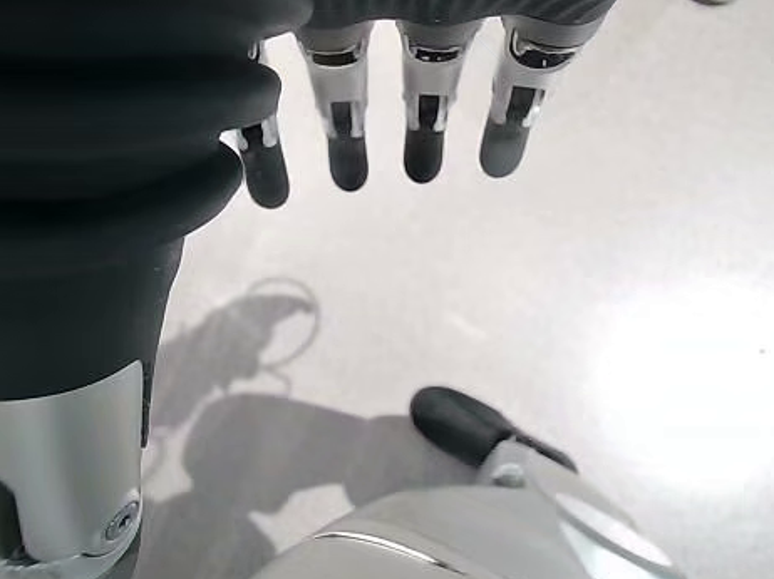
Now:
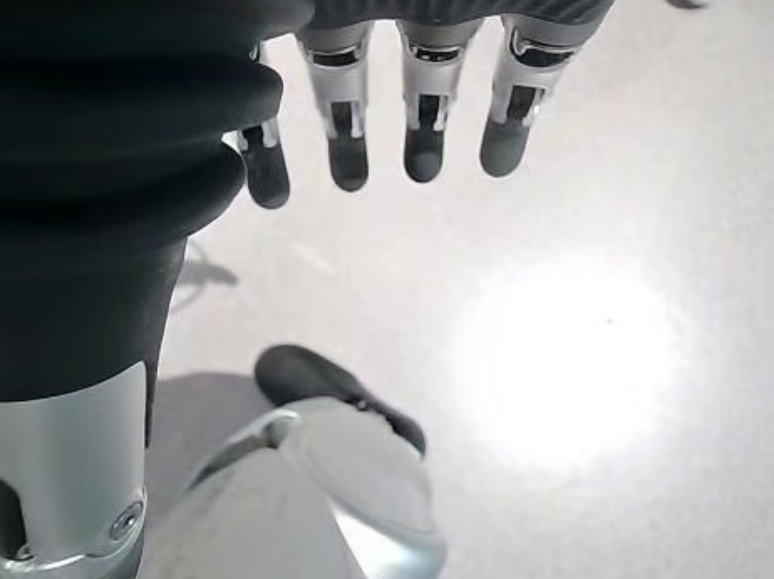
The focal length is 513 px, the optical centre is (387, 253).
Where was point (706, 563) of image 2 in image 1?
out of view
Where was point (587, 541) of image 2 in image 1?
[756, 576]
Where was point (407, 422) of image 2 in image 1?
[559, 456]
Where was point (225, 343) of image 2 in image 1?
[381, 385]
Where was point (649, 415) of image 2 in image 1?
out of view
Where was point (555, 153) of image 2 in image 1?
[682, 185]
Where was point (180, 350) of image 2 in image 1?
[344, 392]
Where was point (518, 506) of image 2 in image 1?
[678, 539]
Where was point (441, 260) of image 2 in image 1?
[574, 298]
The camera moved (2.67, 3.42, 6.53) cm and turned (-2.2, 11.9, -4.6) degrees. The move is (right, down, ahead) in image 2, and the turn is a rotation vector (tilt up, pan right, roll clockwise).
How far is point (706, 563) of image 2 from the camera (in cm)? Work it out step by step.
In image 1: out of view, so can't triangulate
Depth ~ 54.1 cm
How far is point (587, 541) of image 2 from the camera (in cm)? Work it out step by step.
In image 1: (756, 576)
Lens distortion: small
With the camera's turn undone = (756, 576) rotated by (2.2, -11.9, 4.6) degrees = (586, 537)
Disparity in y = 537 - 541 = -4 px, too small to triangulate
Depth ~ 54.5 cm
